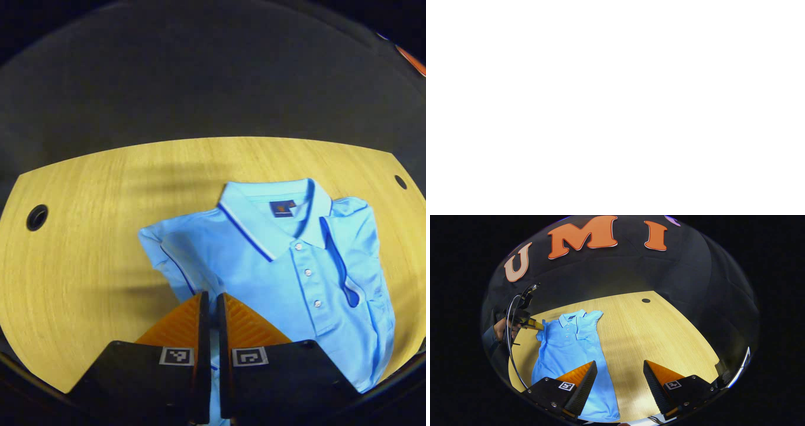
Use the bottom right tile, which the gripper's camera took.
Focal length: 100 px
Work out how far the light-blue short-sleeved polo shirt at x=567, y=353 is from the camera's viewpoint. 29 centimeters.
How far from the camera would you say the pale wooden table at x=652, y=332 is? 34 centimeters.
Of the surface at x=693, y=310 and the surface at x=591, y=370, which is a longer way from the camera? The surface at x=693, y=310.
